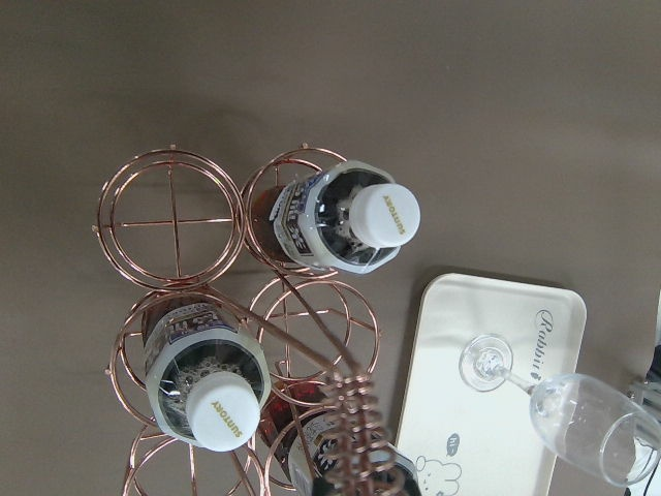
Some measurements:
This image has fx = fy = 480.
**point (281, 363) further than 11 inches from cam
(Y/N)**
Y

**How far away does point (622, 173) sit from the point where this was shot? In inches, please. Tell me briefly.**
Roughly 23 inches from the viewpoint.

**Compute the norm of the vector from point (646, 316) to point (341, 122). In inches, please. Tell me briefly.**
Around 19 inches, point to point.

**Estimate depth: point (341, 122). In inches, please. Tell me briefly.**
The camera is 19 inches from point (341, 122).

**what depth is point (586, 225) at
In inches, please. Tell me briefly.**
Depth: 23 inches.

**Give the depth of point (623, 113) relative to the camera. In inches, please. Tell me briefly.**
I'd estimate 22 inches.

